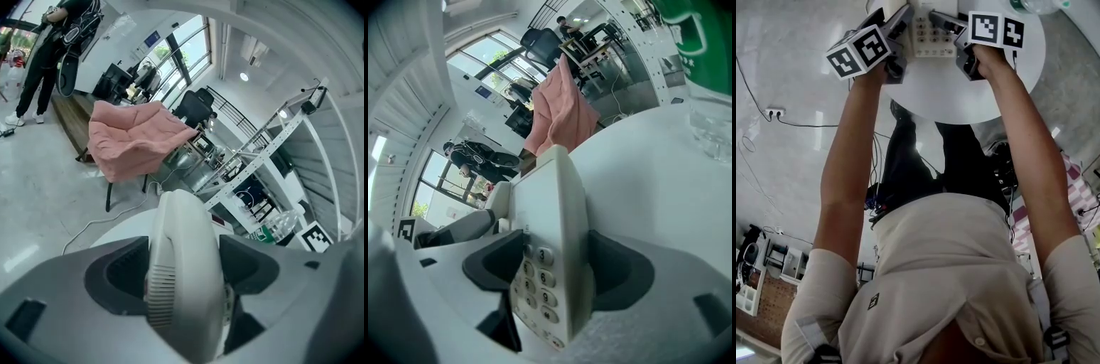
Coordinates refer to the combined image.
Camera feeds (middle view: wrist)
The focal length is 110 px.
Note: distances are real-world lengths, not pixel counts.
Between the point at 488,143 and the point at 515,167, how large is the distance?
52.86 inches

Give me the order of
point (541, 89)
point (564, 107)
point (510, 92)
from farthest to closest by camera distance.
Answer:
point (510, 92) > point (541, 89) > point (564, 107)

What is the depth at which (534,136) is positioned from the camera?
1.06 meters

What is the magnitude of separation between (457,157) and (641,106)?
7.584ft

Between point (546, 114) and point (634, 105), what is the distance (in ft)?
3.00

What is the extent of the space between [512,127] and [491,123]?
1.908 feet

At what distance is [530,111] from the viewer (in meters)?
2.98

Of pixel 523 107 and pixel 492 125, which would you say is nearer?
pixel 492 125

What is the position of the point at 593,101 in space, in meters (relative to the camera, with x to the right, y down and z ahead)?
(0.479, -0.893, 0.954)

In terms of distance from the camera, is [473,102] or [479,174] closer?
[479,174]

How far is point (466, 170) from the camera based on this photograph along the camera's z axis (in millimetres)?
1351

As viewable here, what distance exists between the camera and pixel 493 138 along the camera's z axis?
94.01 inches

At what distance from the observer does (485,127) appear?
7.488 feet

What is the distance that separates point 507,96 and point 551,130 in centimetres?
356.2

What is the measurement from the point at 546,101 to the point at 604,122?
705 millimetres

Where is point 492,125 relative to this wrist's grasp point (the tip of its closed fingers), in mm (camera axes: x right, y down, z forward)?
(-1472, -1482, 2253)

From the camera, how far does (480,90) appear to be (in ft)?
7.42

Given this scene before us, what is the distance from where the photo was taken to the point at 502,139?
2.51 meters

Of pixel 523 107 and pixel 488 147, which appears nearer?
pixel 488 147

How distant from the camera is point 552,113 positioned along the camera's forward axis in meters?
1.00

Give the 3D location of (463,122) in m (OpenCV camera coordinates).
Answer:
(-2.208, -1.486, 2.046)

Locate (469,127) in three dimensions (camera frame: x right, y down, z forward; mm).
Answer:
(-1938, -1289, 2066)

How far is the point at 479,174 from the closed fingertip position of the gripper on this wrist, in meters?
1.78

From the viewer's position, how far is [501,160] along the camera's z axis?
63.40 inches

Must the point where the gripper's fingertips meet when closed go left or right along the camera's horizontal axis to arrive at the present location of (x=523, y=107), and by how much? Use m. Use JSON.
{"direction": "left", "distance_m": 0.785}

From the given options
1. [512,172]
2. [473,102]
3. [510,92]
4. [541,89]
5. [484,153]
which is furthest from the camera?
[510,92]
